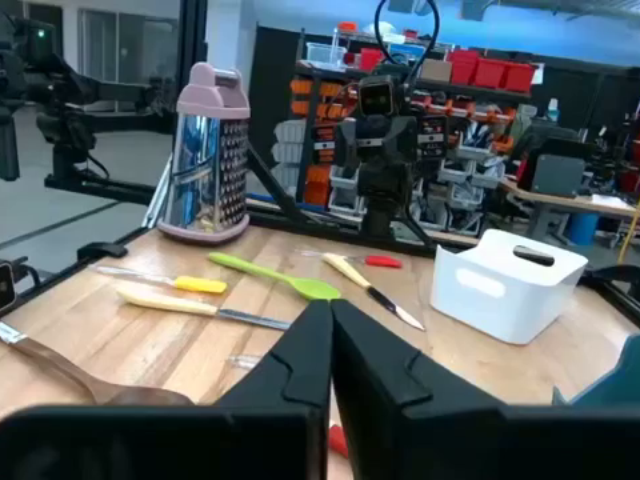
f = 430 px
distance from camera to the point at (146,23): 458 cm.
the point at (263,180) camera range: 75 cm.
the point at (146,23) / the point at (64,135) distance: 463 cm.
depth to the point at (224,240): 68 cm.
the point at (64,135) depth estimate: 76 cm.
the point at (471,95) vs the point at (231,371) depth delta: 183 cm.
